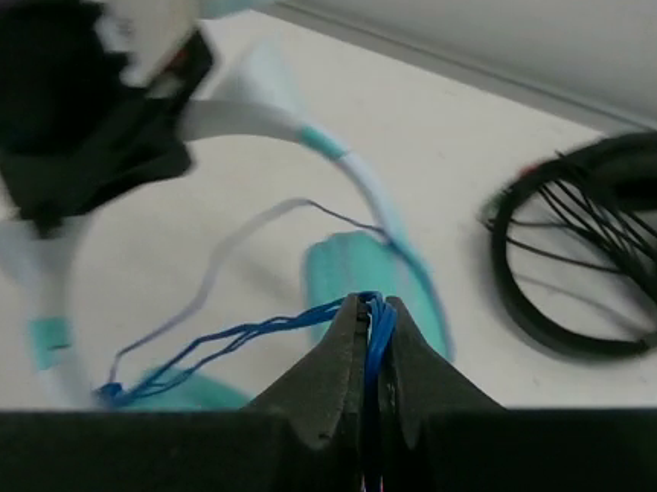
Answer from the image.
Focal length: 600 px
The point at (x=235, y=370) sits 43.9 cm from the camera.
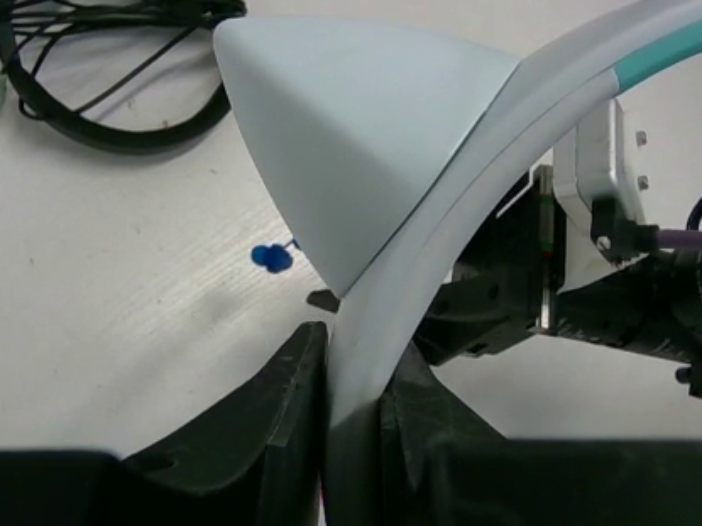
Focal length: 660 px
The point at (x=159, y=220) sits 45.6 cm from the camera.
